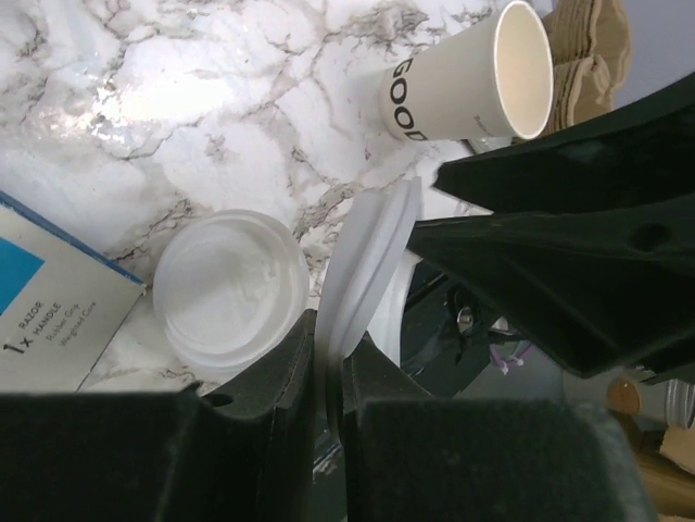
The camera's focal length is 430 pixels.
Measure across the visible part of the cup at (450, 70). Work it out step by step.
Physical size ≈ 12.3 cm
Endpoints: (387, 71), (551, 69)
Size in pixels = √((551 − 387)² + (71 − 69)²) = 164 px
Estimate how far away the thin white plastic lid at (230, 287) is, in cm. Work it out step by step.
Physical size ≈ 8.9 cm
Endpoints: (165, 331), (297, 243)
Size in pixels = √((297 − 165)² + (331 − 243)²) = 159 px
Distance from the camera = focal length × physical size / size in pixels = 430 × 8.9 / 159 = 24.1 cm
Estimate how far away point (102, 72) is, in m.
0.211
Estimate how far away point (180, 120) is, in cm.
23.9
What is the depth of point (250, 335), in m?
0.258
